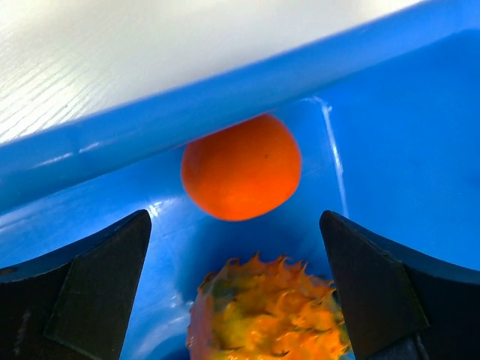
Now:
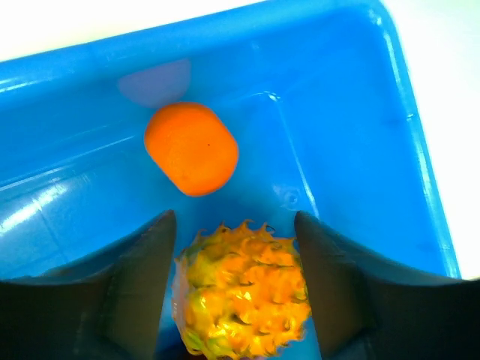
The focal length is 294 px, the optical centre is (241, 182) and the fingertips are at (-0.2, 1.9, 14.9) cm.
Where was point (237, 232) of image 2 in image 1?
[273, 275]
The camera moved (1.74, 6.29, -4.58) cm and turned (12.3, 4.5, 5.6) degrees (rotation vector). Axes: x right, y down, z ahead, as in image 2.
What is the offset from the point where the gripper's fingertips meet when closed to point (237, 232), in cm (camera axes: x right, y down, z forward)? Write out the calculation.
Same point in image 1: (273, 275)
Lens distortion: small
Corrected for the turn = (273, 275) rotated by (-12.3, -4.5, -5.6) degrees = (265, 347)
Shift in y = 347 − 232 = 115 px
Pixels from centre = 347 − 182 = 165 px
Depth = (focal length × move down − pixels from centre × move ahead) ÷ shift = (294 × 6.29 − 165 × (-4.58)) ÷ 115 = (1849.26 − (-755.7)) ÷ 115 = 2604.96 ÷ 115 = 22.7 cm
Right of the camera = (x − centre x) × depth ÷ focal length = (237 − 241) × 22.7 ÷ 294 = -0.3 cm
Down from the camera = (y − centre y) × depth ÷ focal length = (232 − 182) × 22.7 ÷ 294 = 3.9 cm
From the fingertips = (right, down, depth) − fingertips = (-0.3, 3.9, 22.7) − (-0.2, 1.9, 14.9) = (-0.1, 2.0, 7.8) cm
Would closing now pinch that exact spot? no
